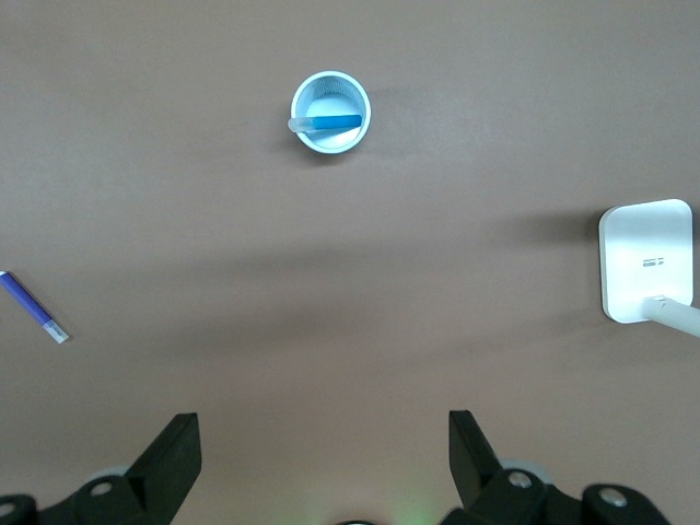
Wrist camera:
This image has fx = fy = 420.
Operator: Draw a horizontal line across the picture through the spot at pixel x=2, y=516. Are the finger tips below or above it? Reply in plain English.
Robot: The finger tips appear above the spot at pixel x=2, y=516 in the picture.
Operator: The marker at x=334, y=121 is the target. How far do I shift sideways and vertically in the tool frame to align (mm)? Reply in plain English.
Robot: The sideways and vertical offset from the gripper's axis to the marker at x=334, y=121 is 8mm left and 191mm up.
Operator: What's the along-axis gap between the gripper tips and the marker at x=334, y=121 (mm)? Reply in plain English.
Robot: The marker at x=334, y=121 lies ahead of the gripper tips, along the gripper axis, by 376mm.
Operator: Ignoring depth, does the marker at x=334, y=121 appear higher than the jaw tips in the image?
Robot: Yes.
